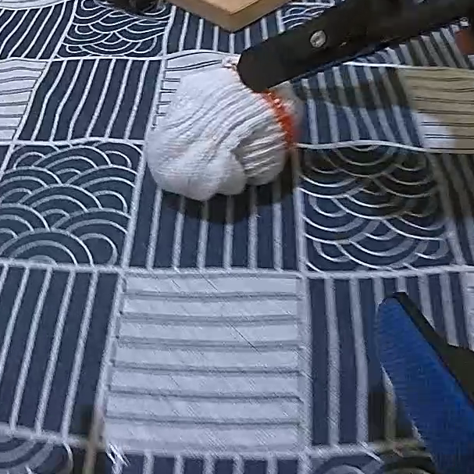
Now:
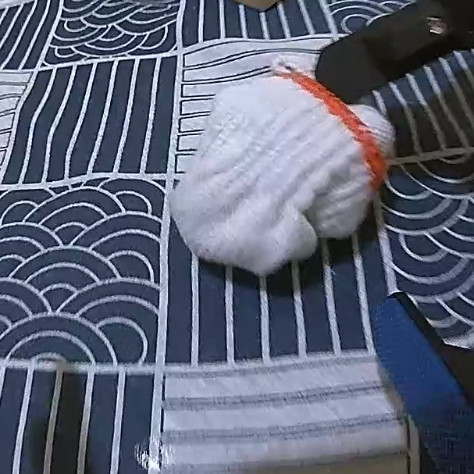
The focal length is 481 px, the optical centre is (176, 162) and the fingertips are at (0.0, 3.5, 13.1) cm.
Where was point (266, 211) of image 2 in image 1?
[207, 151]
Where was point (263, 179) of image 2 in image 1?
[206, 129]
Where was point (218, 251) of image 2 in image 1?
[173, 180]
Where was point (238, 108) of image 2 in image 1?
[194, 86]
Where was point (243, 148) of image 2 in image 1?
[194, 110]
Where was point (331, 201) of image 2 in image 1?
[253, 148]
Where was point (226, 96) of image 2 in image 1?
[187, 79]
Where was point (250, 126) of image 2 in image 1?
[200, 96]
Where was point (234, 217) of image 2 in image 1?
[185, 155]
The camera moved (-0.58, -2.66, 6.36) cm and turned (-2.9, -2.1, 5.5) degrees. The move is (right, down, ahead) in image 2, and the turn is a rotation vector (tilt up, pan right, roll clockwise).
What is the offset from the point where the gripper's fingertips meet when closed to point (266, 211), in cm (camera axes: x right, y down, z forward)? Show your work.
In image 1: (207, 151)
Lens distortion: small
With the camera's turn undone = (207, 151) rotated by (2.9, 2.1, -5.5) degrees = (222, 123)
Disparity in y = 123 - 211 = -88 px
Pixels from centre = 123 - 162 = -39 px
Depth = (focal length × move down - pixels from centre × move ahead) / disparity = (481 × (-2.66) - (-39) × 6.36) / (-88) = (-1279.46 - (-248.04)) / (-88) = -1031.42 / (-88) = 11.7 cm
Right of the camera = (x - centre x) × depth / focal length = (266 - 176) × 11.7 / 481 = 2.2 cm
Down from the camera = (y - centre y) × depth / focal length = (211 - 162) × 11.7 / 481 = 1.2 cm
Offset = (right, down, depth) - fingertips = (2.2, 1.2, 11.7) - (0.0, 3.5, 13.1) = (2.2, -2.3, -1.4) cm
Is that point where the fingertips would close? no
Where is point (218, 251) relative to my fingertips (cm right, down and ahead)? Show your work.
In image 1: (173, 180)
Lens distortion: small
With the camera's turn undone = (173, 180) rotated by (2.9, 2.1, -5.5) degrees = (191, 155)
Disparity in y = 155 - 251 = -96 px
Pixels from centre = 155 - 162 = -7 px
Depth = (focal length × move down - pixels from centre × move ahead) / disparity = (481 × (-2.66) - (-7) × 6.36) / (-96) = (-1279.46 - (-44.52)) / (-96) = -1234.94 / (-96) = 12.9 cm
Right of the camera = (x - centre x) × depth / focal length = (218 - 176) × 12.9 / 481 = 1.1 cm
Down from the camera = (y - centre y) × depth / focal length = (251 - 162) × 12.9 / 481 = 2.4 cm
Offset = (right, down, depth) - fingertips = (1.1, 2.4, 12.9) - (0.0, 3.5, 13.1) = (1.1, -1.1, -0.2) cm
Is that point where the fingertips would close? maybe
